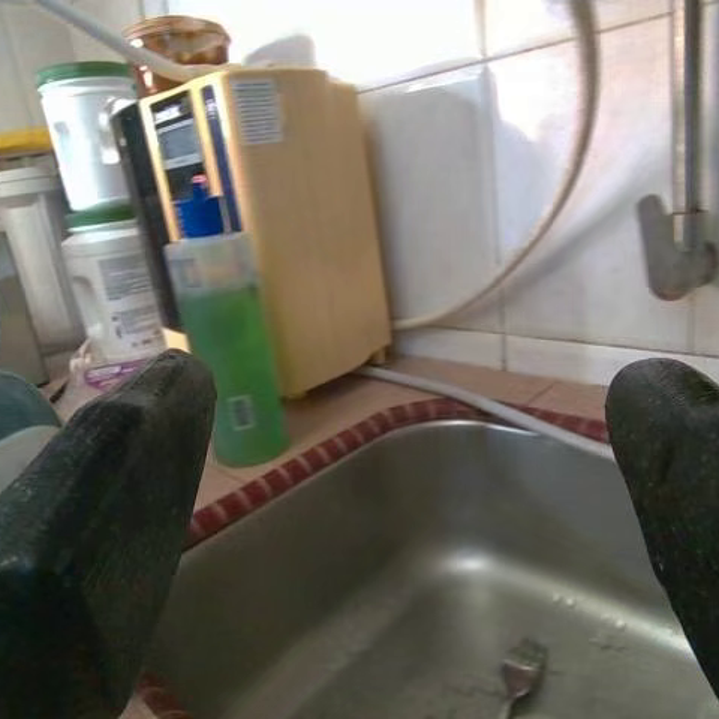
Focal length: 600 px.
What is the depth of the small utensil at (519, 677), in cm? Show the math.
Real size: about 2.8 cm
Opposite edges: (501, 666), (536, 688)
Apparent size = sqrt((536 - 501)^2 + (688 - 666)^2) = 41 px
Depth = focal length * real size / apparent size = 600 * 2.8 / 41 = 41.0 cm
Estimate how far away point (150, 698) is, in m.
0.262
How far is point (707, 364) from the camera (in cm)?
45.2
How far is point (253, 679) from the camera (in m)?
0.422
